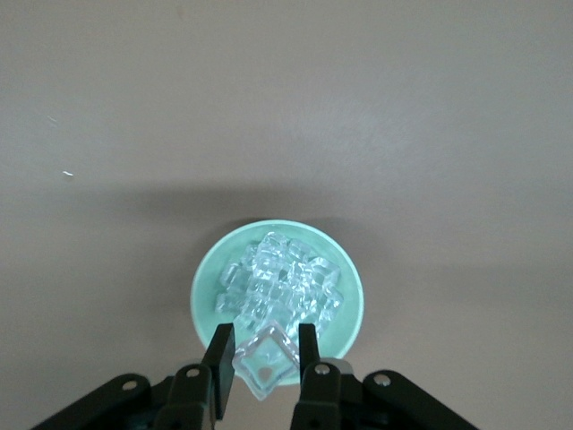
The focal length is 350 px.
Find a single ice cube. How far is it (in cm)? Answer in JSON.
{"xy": [265, 360], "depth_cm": 18.6}
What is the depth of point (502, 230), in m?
0.312
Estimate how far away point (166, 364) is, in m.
0.335
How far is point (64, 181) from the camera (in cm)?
31.3
